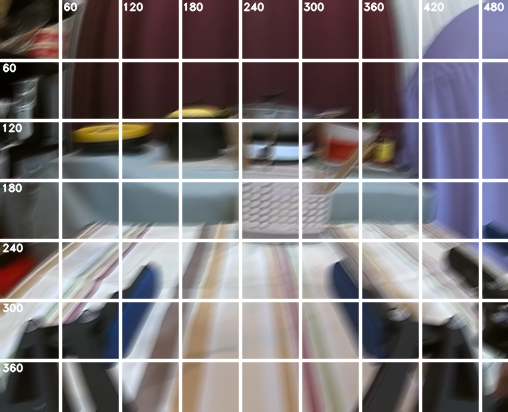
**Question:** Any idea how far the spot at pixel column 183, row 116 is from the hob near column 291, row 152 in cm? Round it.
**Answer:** 35

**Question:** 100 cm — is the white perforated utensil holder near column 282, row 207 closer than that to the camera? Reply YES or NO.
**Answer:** YES

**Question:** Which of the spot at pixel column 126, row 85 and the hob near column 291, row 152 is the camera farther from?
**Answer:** spot at pixel column 126, row 85

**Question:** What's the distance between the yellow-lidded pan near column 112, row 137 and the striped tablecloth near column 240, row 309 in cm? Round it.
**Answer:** 66

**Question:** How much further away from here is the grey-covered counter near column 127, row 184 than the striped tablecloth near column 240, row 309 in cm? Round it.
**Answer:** 30

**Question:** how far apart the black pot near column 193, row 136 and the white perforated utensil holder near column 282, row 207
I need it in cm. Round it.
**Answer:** 40

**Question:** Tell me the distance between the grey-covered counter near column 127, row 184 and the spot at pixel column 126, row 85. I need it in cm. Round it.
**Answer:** 71

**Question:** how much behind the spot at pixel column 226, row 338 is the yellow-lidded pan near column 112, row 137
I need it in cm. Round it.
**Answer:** 39

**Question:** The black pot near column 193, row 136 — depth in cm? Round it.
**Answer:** 68

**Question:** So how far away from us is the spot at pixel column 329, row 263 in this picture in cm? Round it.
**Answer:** 40

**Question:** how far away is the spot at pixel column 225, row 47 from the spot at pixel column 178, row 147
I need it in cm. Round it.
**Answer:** 64

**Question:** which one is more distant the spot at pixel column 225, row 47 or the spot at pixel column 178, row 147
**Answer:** spot at pixel column 225, row 47

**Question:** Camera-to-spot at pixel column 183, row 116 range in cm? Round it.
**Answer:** 65

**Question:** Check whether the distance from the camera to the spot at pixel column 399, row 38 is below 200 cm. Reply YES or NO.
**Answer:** YES

